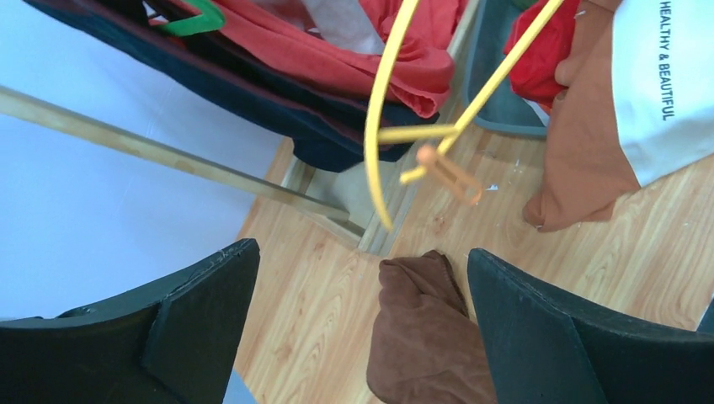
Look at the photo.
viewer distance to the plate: can't see any plate
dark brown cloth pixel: column 429, row 337
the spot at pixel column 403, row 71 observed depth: 37.0 cm
